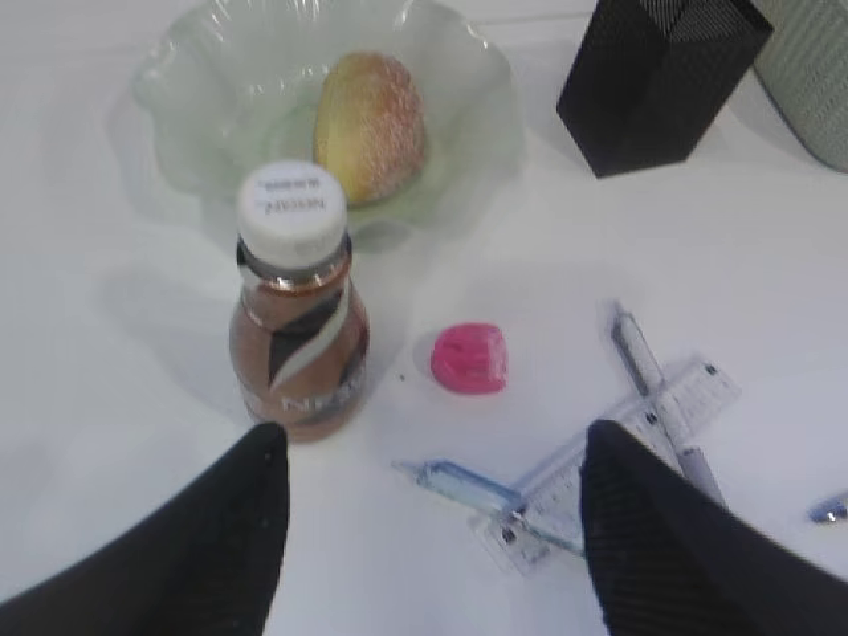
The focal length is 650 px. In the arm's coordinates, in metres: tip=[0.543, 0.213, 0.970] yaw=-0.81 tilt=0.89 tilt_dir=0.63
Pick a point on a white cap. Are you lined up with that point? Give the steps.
White cap: at (293, 204)
Spot straight below the gripper: (357, 586)
Gap right in the picture ~ -0.035 m
Gap up in the picture ~ 0.086 m
Picture right, in the arm's axes = (cos(yaw), sin(yaw)) = (cos(-0.81), sin(-0.81)) = (0.689, -0.724)
Picture up, in the arm's axes = (-sin(yaw), cos(yaw)) = (0.724, 0.689)
Move = gap right * picture right + gap up * picture up = -0.035 * (0.689, -0.724) + 0.086 * (0.724, 0.689) = (0.038, 0.085) m
Target = tip + move = (0.543, 0.213) + (0.038, 0.085) = (0.581, 0.298) m
Distance to move = sqrt(0.038**2 + 0.085**2) = 0.093 m
Lined up (within 0.02 m)? 0.093 >= 0.02, so no
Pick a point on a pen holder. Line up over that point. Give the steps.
Pen holder: at (657, 66)
Spot straight below the gripper: (357, 586)
Gap right in the picture ~ 0.144 m
Gap up in the picture ~ 0.260 m
Picture right, in the arm's axes = (cos(yaw), sin(yaw)) = (cos(-0.81), sin(-0.81)) = (0.689, -0.724)
Picture up, in the arm's axes = (-sin(yaw), cos(yaw)) = (0.724, 0.689)
Move = gap right * picture right + gap up * picture up = 0.144 * (0.689, -0.724) + 0.260 * (0.724, 0.689) = (0.287, 0.075) m
Target = tip + move = (0.543, 0.213) + (0.287, 0.075) = (0.830, 0.288) m
Distance to move = sqrt(0.287**2 + 0.075**2) = 0.297 m
Already lined up (within 0.02 m)? 0.297 >= 0.02, so no
